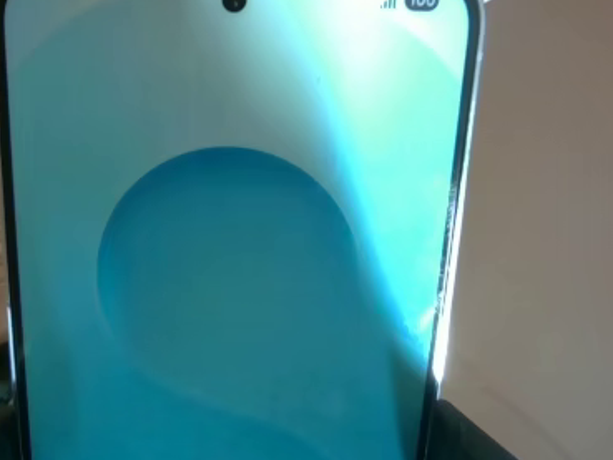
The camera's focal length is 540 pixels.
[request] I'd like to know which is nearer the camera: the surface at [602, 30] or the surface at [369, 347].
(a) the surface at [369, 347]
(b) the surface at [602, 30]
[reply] a
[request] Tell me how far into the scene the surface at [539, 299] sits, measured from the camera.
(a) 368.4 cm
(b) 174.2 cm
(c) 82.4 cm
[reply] c
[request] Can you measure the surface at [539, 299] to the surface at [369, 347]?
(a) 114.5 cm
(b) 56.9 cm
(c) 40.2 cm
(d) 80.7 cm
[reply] d
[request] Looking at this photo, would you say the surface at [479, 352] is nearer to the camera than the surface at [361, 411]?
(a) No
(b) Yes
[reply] a
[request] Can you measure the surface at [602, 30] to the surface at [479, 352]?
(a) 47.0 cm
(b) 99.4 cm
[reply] a
